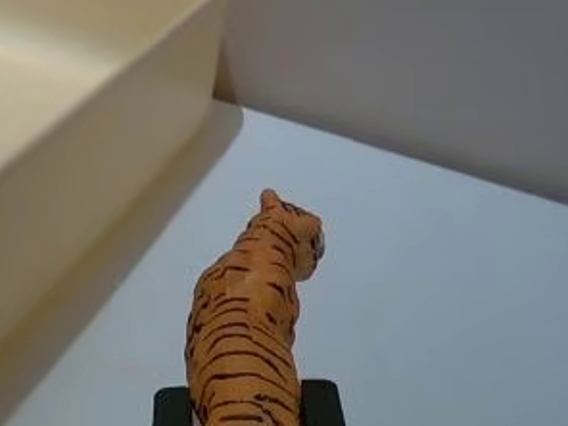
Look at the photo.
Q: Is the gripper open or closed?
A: Partly open, closed around an object
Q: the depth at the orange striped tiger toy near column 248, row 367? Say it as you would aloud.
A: one hundred sixty millimetres
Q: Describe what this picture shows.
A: A toy tiger with dark stripes is between two black gripper fingers above a pale surface, with a cream-coloured object on the left and a grey area at the top right.
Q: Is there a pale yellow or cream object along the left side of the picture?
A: Yes, a cream-coloured object with a raised side runs along the left.
